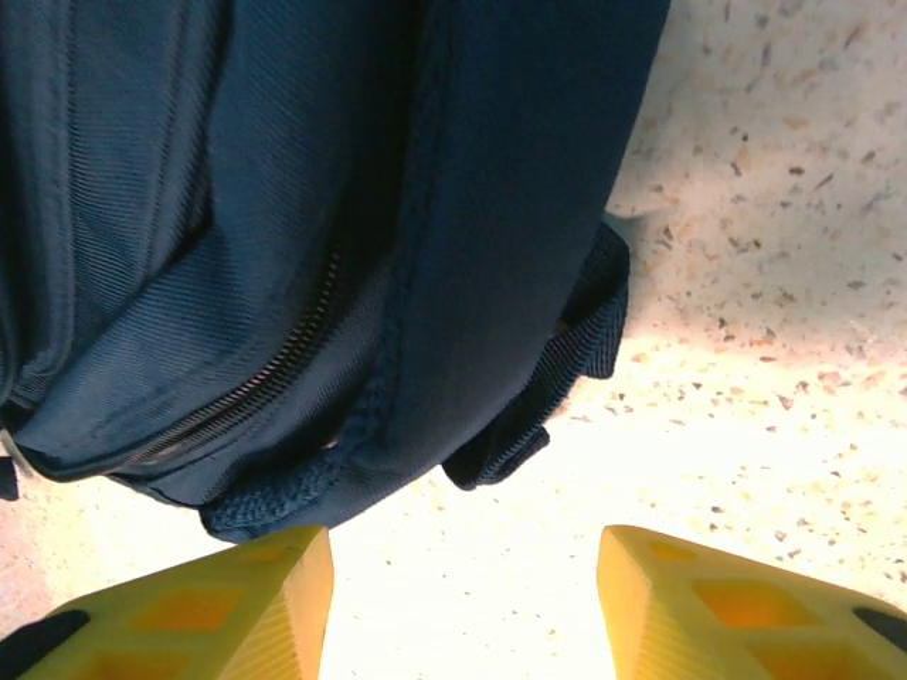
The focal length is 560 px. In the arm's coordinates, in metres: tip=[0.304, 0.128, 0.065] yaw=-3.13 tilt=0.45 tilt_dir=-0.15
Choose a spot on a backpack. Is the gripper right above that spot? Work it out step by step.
Backpack: at (224, 262)
Where the gripper would land: (547, 420)
Offset right in the image ≈ -0.047 m
Offset up in the image ≈ 0.045 m
Image right, in the arm's axes = (cos(yaw), sin(yaw)) = (cos(-3.13), sin(-3.13)) = (-1.000, -0.012)
Image up, in the arm's axes = (-sin(yaw), cos(yaw)) = (0.012, -1.000)
Move = offset right × image right + offset up × image up = -0.047 × (-1.000, -0.012) + 0.045 × (0.012, -1.000) = (0.048, -0.044) m
New position = tip + move = (0.304, 0.128) + (0.048, -0.044) = (0.352, 0.084) m
Distance to move = √(0.048² + (-0.044)²) = 0.065 m
Lined up (within 0.02 m)? 0.065 ≥ 0.02, so no
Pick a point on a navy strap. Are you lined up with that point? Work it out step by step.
Navy strap: at (584, 346)
Where the gripper would land: (547, 420)
Offset right in the image ≈ 0.007 m
Offset up in the image ≈ 0.021 m
Image right, in the arm's axes = (cos(yaw), sin(yaw)) = (cos(-3.13), sin(-3.13)) = (-1.000, -0.012)
Image up, in the arm's axes = (-sin(yaw), cos(yaw)) = (0.012, -1.000)
Move = offset right × image right + offset up × image up = 0.007 × (-1.000, -0.012) + 0.021 × (0.012, -1.000) = (-0.007, -0.021) m
New position = tip + move = (0.304, 0.128) + (-0.007, -0.021) = (0.297, 0.107) m
Distance to move = √((-0.007)² + (-0.021)²) = 0.022 m
Lined up (within 0.02 m)? 0.022 ≥ 0.02, so no
